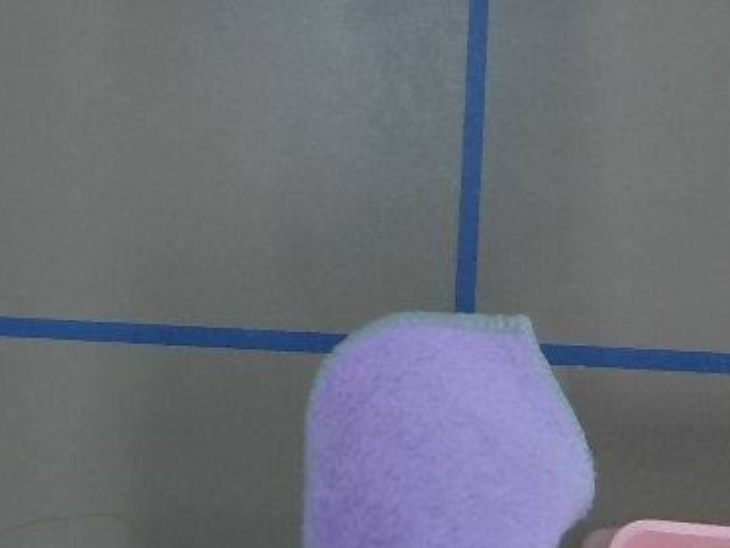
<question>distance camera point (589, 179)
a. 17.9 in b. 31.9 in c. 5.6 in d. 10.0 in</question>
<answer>a</answer>
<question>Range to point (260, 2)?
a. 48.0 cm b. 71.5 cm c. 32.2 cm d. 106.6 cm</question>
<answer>a</answer>
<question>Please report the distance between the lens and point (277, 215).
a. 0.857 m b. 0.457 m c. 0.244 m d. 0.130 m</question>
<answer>b</answer>
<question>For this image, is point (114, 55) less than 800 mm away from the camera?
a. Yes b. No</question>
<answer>a</answer>
